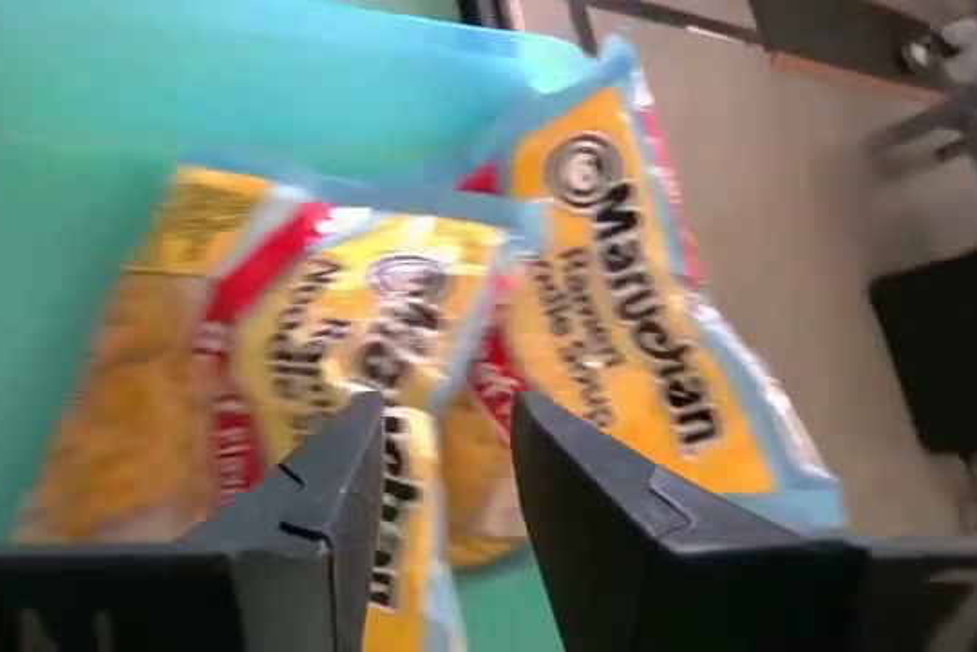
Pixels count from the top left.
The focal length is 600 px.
Question: Please say if the teal tray at (49, 109) is on the left or right of the tool.
Answer: left

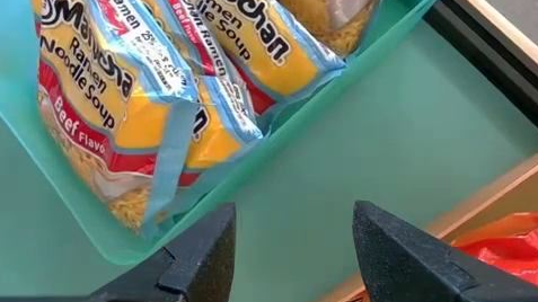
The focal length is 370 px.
Question: Please say if the teal tray at (58, 184) is on the left or right of the tool.
Answer: left

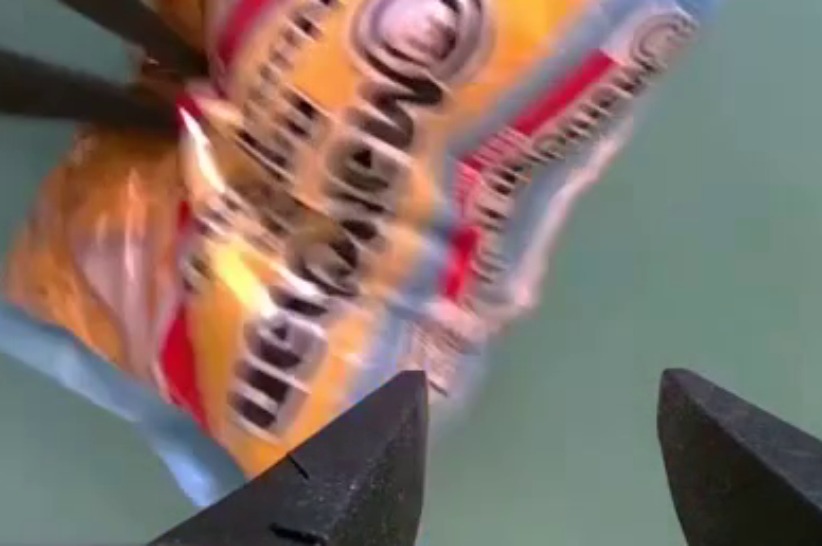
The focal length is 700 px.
Question: Please say if the packet at (350, 189) is on the left or right of the tool.
Answer: left

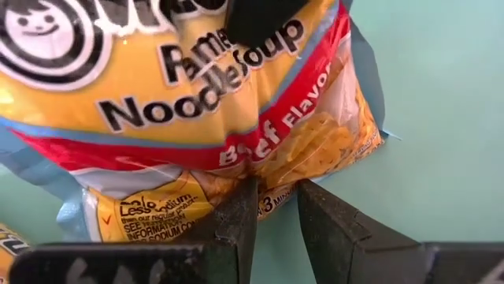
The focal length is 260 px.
Question: Please say if the beef packet at (197, 118) is on the left or right of the tool.
Answer: left

